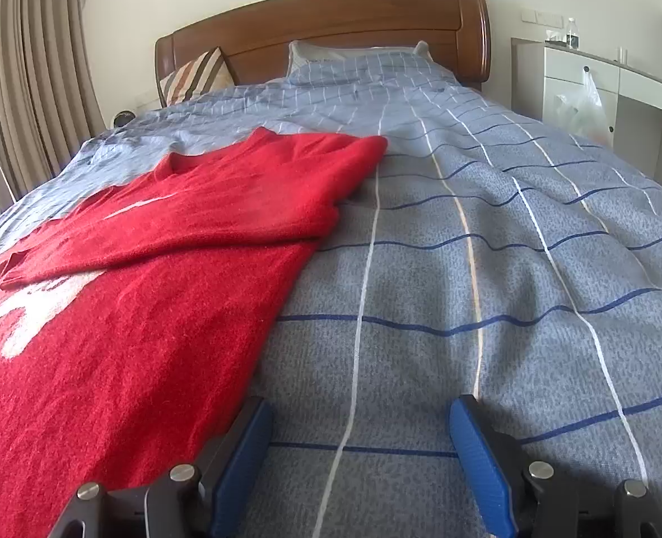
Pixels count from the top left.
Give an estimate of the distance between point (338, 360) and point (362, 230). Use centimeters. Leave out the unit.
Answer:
9
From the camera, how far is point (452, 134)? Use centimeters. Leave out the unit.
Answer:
30
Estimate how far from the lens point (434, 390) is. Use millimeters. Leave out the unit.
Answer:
92
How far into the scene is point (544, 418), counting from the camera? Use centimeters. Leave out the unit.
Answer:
8
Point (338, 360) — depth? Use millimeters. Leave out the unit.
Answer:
106
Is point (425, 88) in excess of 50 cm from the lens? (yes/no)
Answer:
yes
